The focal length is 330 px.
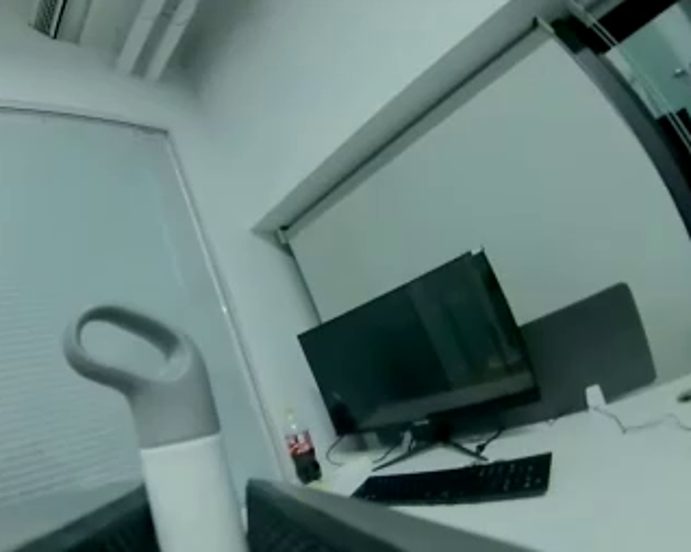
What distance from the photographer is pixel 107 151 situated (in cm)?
103.7

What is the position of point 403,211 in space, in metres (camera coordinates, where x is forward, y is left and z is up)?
(1.218, -0.205, 0.224)

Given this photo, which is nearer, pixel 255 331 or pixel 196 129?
pixel 255 331

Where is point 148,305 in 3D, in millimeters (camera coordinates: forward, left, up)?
(893, 603, -80)

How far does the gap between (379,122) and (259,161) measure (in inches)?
20.98

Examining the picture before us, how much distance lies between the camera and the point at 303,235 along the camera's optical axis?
145.6cm

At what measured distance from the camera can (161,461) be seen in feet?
0.186

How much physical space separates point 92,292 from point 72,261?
0.390 ft

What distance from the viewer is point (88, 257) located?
794 mm

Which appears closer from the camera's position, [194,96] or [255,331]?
[255,331]

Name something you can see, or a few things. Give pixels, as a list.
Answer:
- white broom handle (192,542)

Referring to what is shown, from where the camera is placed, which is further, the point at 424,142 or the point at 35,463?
the point at 424,142

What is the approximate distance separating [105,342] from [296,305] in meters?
0.812

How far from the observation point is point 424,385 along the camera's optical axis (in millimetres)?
859

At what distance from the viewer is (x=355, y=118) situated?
1.132m

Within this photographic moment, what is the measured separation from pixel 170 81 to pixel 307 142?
102.4 centimetres

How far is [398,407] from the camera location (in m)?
0.901

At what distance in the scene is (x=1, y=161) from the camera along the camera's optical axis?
0.668 metres
